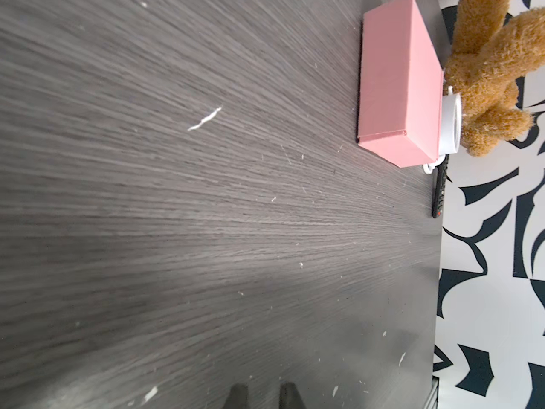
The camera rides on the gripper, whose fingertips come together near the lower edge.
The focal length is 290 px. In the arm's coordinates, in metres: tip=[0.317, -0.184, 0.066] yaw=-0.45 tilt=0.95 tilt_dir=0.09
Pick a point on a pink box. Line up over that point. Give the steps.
Pink box: pixel (401, 73)
Going straight down, the gripper lands at: (172, 358)
Offset right in the picture ≈ 0.192 m
Offset up in the picture ≈ 0.174 m
Picture right, in the arm's axes = (cos(yaw), sin(yaw)) = (cos(-0.45), sin(-0.45)) = (0.900, -0.435)
Picture up, in the arm's axes = (-sin(yaw), cos(yaw)) = (0.435, 0.900)
Move = offset right · picture right + offset up · picture up = 0.192 · (0.900, -0.435) + 0.174 · (0.435, 0.900) = (0.248, 0.073) m
Target = tip + move = (0.317, -0.184) + (0.248, 0.073) = (0.565, -0.111) m
Length of the move = √(0.248² + 0.073²) = 0.259 m
Lined up already (within 0.02 m)? 0.259 ≥ 0.02, so no
